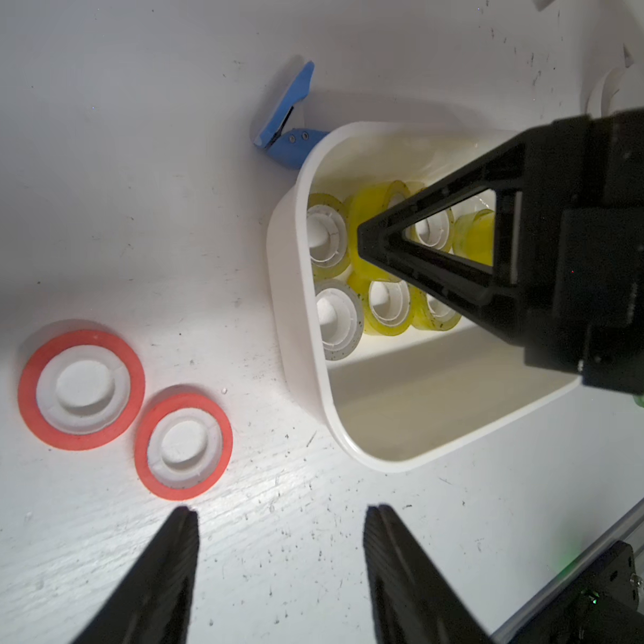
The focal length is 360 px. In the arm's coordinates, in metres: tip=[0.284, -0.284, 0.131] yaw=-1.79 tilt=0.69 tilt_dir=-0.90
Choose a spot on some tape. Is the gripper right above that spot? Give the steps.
Tape: at (81, 383)
Going straight down, the gripper lands at: (190, 425)
Gap right in the picture ≈ -0.053 m
Gap up in the picture ≈ 0.024 m
Picture right, in the arm's axes = (cos(yaw), sin(yaw)) = (cos(-1.79), sin(-1.79)) = (-0.217, -0.976)
Picture up, in the arm's axes = (-sin(yaw), cos(yaw)) = (0.976, -0.217)
Move = gap right × picture right + gap up × picture up = -0.053 × (-0.217, -0.976) + 0.024 × (0.976, -0.217) = (0.035, 0.047) m
Goal = tip + move = (0.284, -0.284) + (0.035, 0.047) = (0.319, -0.237) m
Length of the move = √(0.035² + 0.047²) = 0.059 m
Lined up (within 0.02 m)? 0.059 ≥ 0.02, so no
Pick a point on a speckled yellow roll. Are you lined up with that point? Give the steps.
Speckled yellow roll: at (388, 318)
Going straight down, the gripper lands at: (190, 425)
Gap right in the picture ≈ 0.130 m
Gap up in the picture ≈ 0.056 m
Picture right, in the arm's axes = (cos(yaw), sin(yaw)) = (cos(-1.79), sin(-1.79)) = (-0.217, -0.976)
Picture up, in the arm's axes = (-sin(yaw), cos(yaw)) = (0.976, -0.217)
Move = gap right × picture right + gap up × picture up = 0.130 × (-0.217, -0.976) + 0.056 × (0.976, -0.217) = (0.026, -0.139) m
Goal = tip + move = (0.284, -0.284) + (0.026, -0.139) = (0.310, -0.423) m
Length of the move = √(0.026² + (-0.139)²) = 0.141 m
Lined up (within 0.02 m)? 0.141 ≥ 0.02, so no
